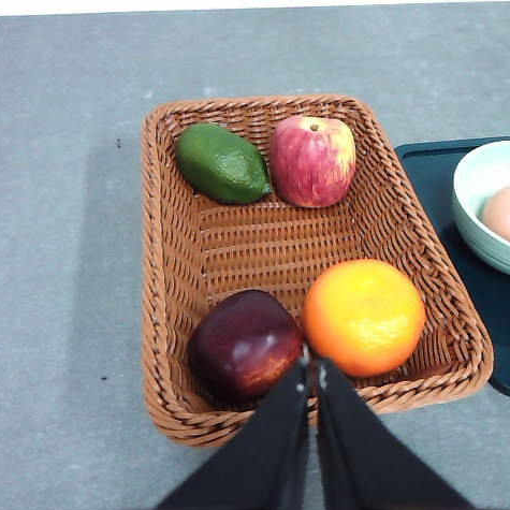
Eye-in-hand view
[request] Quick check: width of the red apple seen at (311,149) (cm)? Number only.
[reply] 6.7
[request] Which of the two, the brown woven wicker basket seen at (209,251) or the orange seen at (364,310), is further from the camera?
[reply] brown woven wicker basket
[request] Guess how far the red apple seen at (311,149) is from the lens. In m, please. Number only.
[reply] 0.371
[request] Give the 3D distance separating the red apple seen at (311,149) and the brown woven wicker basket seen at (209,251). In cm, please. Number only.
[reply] 11.2
